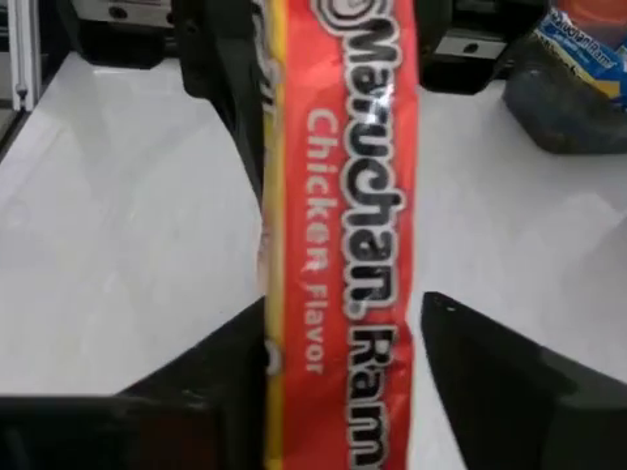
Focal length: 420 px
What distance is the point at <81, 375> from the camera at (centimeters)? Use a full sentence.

By my estimate, the point at <81, 375> is 25.6 centimetres from the camera.

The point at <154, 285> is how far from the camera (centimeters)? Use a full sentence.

From the viewpoint of this photo, the point at <154, 285> is 30.2 centimetres away.

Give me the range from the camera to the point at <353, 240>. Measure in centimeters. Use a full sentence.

From where the picture was taken, the point at <353, 240> is about 7.1 centimetres away.

